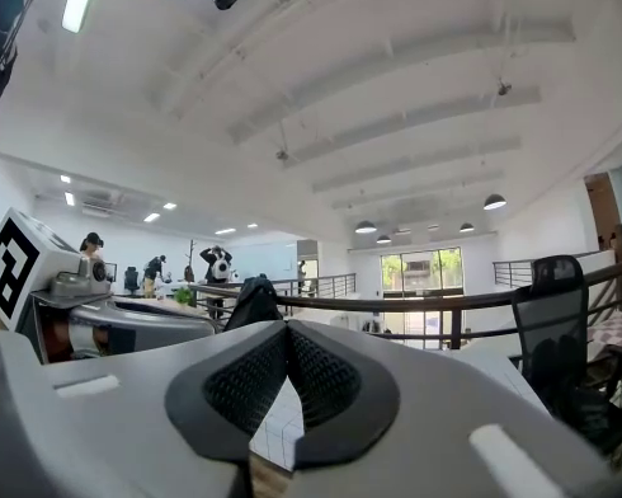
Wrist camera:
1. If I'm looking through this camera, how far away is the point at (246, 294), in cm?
144 cm
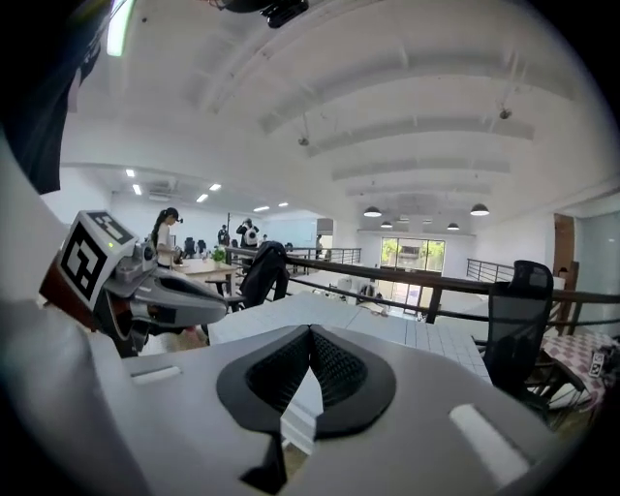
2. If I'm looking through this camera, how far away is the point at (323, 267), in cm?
124 cm
